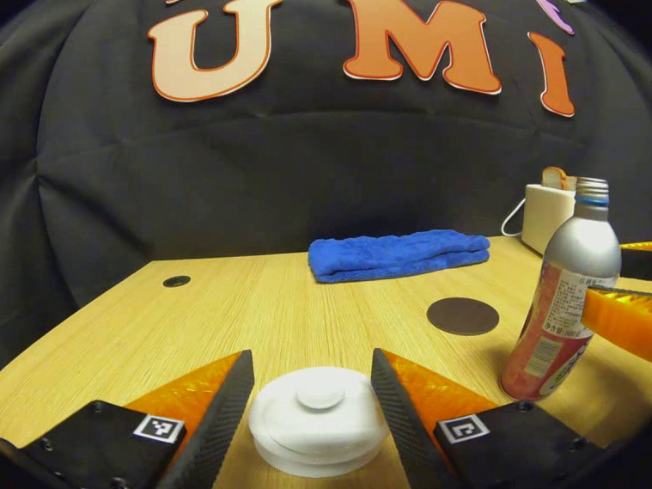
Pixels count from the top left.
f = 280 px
If I'm looking through this camera, how far away is the wooden table at (238,316) in cm? Return JSON.
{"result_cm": 35.1}
Which is closer to the camera if you compare the white teacup lid at (317,424) and pixel (100,303)? Return JSON.
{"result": "white teacup lid at (317,424)"}
is the folded blue towel at (397,254) more distant from the lens than pixel (270,319)
Return JSON.
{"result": true}
Please report the distance between the lens and the dark round coaster at (462,316). Use cm. Return JSON.
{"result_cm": 30.2}
How long would a straight line from the white teacup lid at (317,424) to the wooden table at (238,316) be in cm? Return JSON.
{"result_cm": 26.8}
